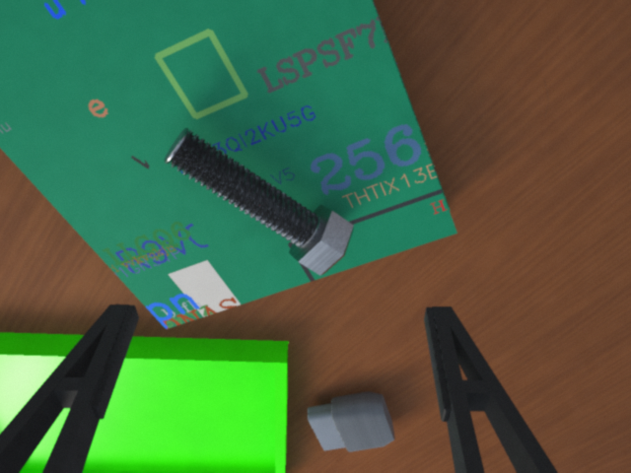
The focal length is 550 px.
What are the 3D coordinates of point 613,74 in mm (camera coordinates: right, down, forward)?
(90, -49, 163)

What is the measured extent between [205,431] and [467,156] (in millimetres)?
189

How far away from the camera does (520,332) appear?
0.766 feet

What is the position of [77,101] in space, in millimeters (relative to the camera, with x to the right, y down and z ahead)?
(-67, -38, 155)

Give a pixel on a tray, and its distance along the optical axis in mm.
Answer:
[141, 405], 262 mm

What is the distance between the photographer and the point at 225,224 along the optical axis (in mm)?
181

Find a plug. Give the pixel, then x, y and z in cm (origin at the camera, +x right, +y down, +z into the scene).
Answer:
[352, 422], at (1.7, 8.6, 25.2)

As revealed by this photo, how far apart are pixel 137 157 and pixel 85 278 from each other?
74 mm

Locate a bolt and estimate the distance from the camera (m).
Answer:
[264, 203], 0.159 m

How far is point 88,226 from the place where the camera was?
0.182 meters

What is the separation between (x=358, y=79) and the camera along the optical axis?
0.492ft

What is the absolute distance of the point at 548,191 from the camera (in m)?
0.189

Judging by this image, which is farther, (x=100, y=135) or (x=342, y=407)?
(x=342, y=407)

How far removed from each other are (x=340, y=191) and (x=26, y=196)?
110 mm

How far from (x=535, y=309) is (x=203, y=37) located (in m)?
0.167

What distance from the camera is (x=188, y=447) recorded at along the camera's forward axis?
0.285 metres

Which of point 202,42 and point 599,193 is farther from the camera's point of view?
point 599,193

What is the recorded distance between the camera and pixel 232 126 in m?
0.159

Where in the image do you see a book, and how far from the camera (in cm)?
(214, 79), 15.0 cm

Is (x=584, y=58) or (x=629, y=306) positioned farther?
(x=629, y=306)

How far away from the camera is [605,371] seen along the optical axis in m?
0.250
